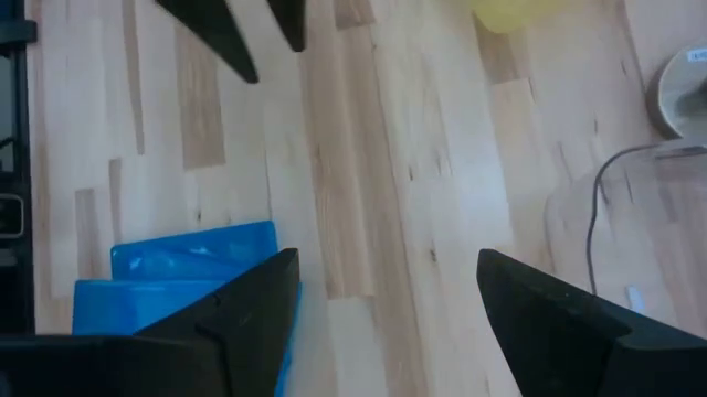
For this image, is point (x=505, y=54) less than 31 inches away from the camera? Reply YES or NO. YES
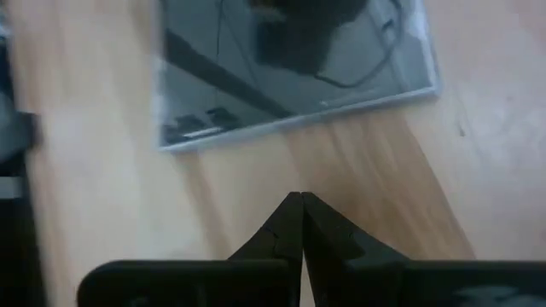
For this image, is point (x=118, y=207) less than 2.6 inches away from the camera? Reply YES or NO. NO
